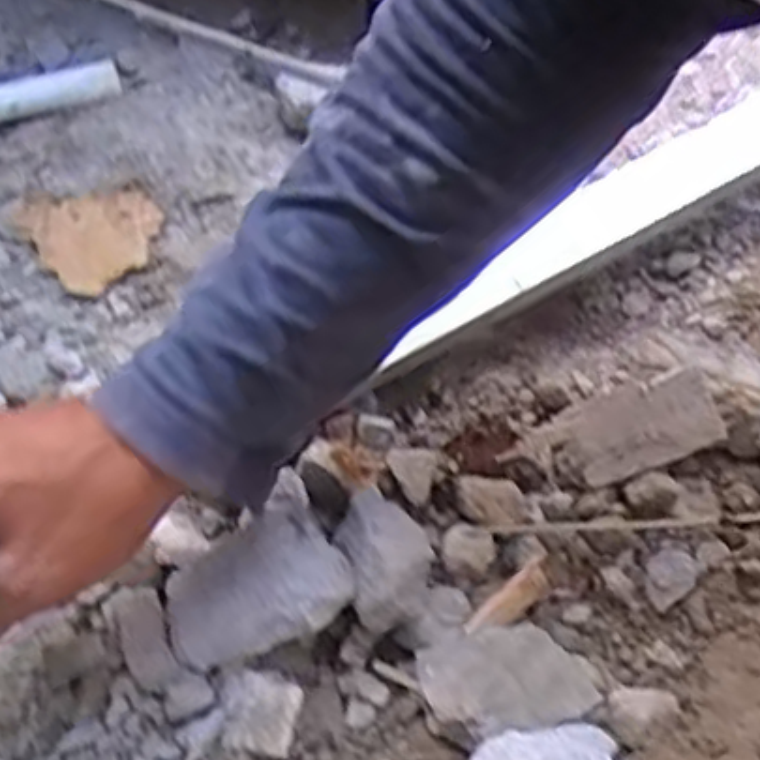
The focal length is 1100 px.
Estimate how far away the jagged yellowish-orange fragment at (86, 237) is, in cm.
60.9
